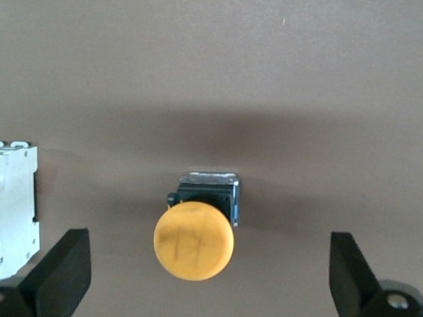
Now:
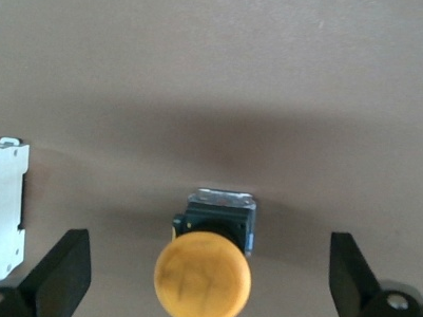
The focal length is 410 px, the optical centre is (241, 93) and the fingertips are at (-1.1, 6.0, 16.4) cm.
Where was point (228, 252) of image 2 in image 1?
[212, 216]
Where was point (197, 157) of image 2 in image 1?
[186, 146]
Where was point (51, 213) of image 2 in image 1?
[61, 206]
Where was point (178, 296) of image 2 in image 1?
[175, 255]
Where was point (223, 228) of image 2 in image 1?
[209, 199]
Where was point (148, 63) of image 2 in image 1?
[136, 67]
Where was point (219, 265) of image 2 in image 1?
[206, 227]
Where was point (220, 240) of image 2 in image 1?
[206, 207]
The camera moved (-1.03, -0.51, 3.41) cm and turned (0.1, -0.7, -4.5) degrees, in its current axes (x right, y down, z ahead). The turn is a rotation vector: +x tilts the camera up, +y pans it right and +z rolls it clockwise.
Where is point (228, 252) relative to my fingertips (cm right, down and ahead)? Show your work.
Match in image 1: (212, 216)
Lens distortion: small
With the camera's turn undone = (212, 216) rotated by (-0.1, 0.7, 4.5) degrees = (207, 214)
Disparity in y = 214 - 252 = -38 px
Pixels from centre = 214 - 93 = 121 px
Depth = (focal length * move down - pixels from centre * move ahead) / disparity = (410 * (-0.51) - 121 * 3.41) / (-38) = (-209.1 - 412.61) / (-38) = -621.71 / (-38) = 16.4 cm
Right of the camera = (x - centre x) * depth / focal length = (228 - 241) * 16.4 / 410 = -0.5 cm
Down from the camera = (y - centre y) * depth / focal length = (252 - 93) * 16.4 / 410 = 6.4 cm
Offset = (right, down, depth) - fingertips = (-0.5, 6.4, 16.4) - (-1.1, 6.0, 16.4) = (0.6, 0.4, 0.0) cm
Would the fingertips close on that exact spot? yes
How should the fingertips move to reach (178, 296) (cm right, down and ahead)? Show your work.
Match in image 1: (175, 255)
Lens distortion: small
With the camera's turn undone = (175, 255) rotated by (-0.1, 0.7, 4.5) degrees = (168, 250)
Disparity in y = 250 - 296 = -46 px
Pixels from centre = 250 - 93 = 157 px
Depth = (focal length * move down - pixels from centre * move ahead) / disparity = (410 * (-0.51) - 157 * 3.41) / (-46) = (-209.1 - 535.37) / (-46) = -744.47 / (-46) = 16.2 cm
Right of the camera = (x - centre x) * depth / focal length = (178 - 241) * 16.2 / 410 = -2.5 cm
Down from the camera = (y - centre y) * depth / focal length = (296 - 93) * 16.2 / 410 = 8.0 cm
Offset = (right, down, depth) - fingertips = (-2.5, 8.0, 16.2) - (-1.1, 6.0, 16.4) = (-1.4, 2.0, -0.2) cm
Would the fingertips close on that exact spot? no
